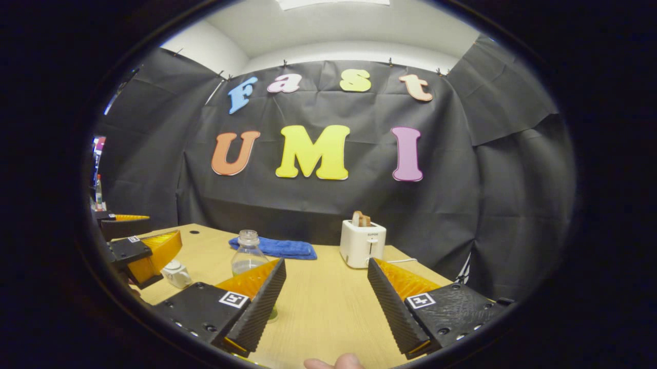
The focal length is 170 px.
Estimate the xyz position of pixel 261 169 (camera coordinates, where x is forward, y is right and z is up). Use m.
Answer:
(0.820, -0.368, 0.115)

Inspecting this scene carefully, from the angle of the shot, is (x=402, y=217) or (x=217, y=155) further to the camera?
(x=217, y=155)

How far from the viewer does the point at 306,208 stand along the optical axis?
2.518 feet

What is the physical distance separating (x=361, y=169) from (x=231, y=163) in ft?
2.432

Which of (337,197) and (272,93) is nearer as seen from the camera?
(337,197)

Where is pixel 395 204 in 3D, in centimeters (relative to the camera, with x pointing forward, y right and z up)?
(73.3, 31.1, -8.5)

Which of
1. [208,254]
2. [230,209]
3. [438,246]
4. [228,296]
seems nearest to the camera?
[228,296]

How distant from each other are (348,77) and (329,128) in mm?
565

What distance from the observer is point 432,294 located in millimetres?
63

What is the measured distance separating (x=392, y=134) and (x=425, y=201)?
0.424 m

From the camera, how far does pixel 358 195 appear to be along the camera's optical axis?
29.67 inches

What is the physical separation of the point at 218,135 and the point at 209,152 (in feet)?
0.496

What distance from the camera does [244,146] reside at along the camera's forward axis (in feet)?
2.805

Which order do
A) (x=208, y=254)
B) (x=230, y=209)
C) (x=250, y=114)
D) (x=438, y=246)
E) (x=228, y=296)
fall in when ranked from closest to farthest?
(x=228, y=296) < (x=208, y=254) < (x=438, y=246) < (x=230, y=209) < (x=250, y=114)

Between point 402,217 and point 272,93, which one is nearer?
point 402,217

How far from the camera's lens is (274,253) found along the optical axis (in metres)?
0.579

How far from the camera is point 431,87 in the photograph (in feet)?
2.662

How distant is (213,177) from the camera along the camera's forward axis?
2.750 ft

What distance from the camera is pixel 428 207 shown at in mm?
696

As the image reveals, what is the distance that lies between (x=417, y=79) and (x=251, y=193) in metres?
1.455

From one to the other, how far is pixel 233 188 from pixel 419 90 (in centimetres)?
140.8

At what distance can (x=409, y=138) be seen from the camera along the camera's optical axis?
2.439ft

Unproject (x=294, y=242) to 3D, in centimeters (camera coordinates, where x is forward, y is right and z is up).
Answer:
(69.1, -16.2, -27.4)
